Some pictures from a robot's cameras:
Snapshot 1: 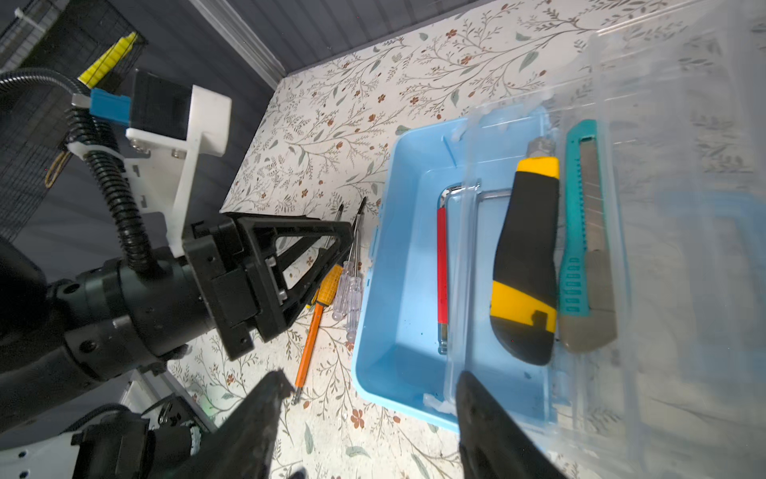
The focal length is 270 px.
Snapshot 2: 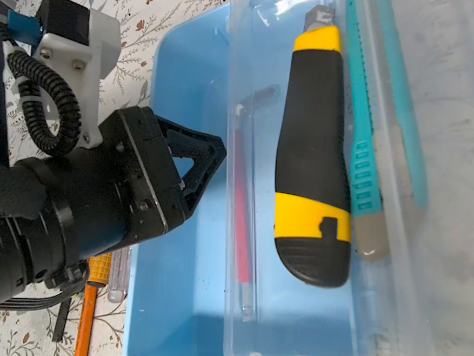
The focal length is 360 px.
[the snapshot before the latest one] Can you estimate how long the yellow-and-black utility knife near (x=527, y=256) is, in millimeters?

Approximately 142 mm.

